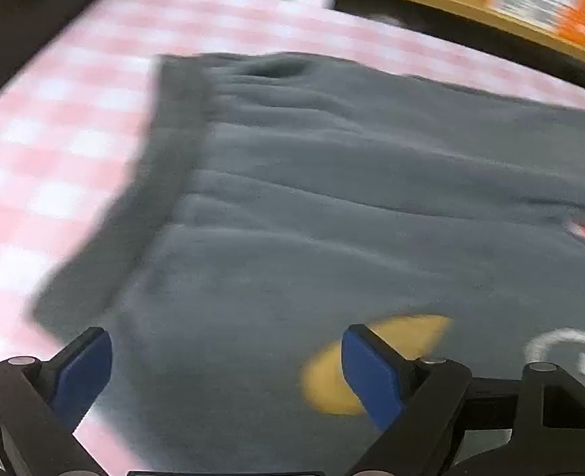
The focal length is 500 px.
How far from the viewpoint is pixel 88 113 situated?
315mm

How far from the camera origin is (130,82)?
347 mm

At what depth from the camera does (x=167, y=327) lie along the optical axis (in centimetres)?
20.9

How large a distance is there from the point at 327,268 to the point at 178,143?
10.5cm

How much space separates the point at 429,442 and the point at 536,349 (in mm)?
205

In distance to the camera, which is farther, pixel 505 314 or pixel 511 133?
pixel 511 133

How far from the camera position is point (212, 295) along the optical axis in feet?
0.736

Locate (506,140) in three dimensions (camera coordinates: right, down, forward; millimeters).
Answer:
(171, -74, 369)

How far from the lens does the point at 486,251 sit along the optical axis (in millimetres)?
274

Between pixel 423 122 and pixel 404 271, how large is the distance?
0.148 metres

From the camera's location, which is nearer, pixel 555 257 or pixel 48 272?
pixel 48 272

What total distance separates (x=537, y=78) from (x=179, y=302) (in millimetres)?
474

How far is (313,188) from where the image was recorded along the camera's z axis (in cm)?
27.1

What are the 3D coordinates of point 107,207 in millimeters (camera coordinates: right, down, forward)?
(-101, -16, 263)

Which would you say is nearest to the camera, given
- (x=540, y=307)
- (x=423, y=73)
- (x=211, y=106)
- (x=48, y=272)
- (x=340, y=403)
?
(x=340, y=403)

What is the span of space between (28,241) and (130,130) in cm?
10.7

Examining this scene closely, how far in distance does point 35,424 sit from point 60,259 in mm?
183

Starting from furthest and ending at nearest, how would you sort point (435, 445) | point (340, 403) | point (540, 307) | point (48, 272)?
point (540, 307) → point (48, 272) → point (340, 403) → point (435, 445)

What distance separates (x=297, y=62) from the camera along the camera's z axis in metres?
0.354

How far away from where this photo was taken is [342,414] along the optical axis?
201 mm

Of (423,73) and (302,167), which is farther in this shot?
(423,73)

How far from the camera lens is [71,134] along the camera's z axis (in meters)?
0.298

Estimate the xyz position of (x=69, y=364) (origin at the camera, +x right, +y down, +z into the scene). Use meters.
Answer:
(-0.048, 0.029, 0.101)
